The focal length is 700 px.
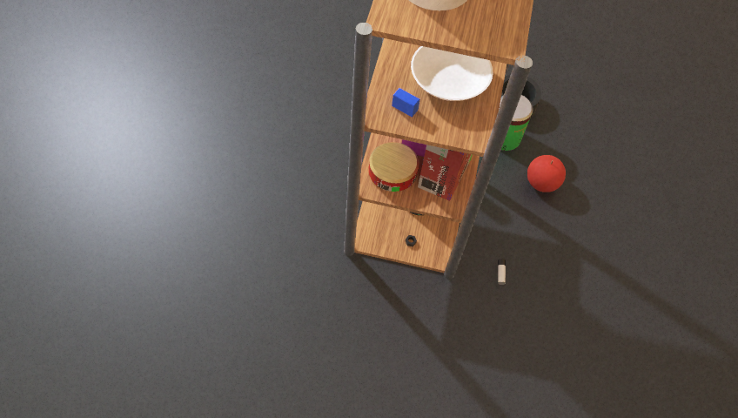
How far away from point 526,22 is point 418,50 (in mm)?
227

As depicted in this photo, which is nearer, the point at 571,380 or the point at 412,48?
the point at 412,48

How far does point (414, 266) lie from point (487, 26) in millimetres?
591

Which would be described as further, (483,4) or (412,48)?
(412,48)

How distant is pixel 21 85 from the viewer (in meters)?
1.53

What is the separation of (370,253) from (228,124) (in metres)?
0.43

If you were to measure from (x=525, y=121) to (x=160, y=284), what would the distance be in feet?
2.58

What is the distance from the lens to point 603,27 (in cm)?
172.1

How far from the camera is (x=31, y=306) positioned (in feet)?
4.17

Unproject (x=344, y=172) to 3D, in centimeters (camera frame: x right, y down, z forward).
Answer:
(-5.2, -7.5, 145.7)

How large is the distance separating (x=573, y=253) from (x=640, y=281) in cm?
13.7

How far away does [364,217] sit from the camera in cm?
139.4

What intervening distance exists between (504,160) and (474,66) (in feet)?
1.47

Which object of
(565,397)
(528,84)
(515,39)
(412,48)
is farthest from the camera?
(528,84)

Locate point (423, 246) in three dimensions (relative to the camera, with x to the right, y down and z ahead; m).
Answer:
(0.106, 0.074, 1.367)

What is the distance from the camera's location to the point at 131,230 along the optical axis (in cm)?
136.1

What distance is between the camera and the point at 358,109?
97.6 centimetres

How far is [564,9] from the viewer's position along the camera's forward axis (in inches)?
68.79

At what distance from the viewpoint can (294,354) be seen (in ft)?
4.10

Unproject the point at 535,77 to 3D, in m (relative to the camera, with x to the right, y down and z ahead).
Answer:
(0.387, -0.304, 1.623)

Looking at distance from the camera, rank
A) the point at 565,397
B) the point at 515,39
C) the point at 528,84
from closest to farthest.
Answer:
1. the point at 515,39
2. the point at 565,397
3. the point at 528,84

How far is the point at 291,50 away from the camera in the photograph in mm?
1626
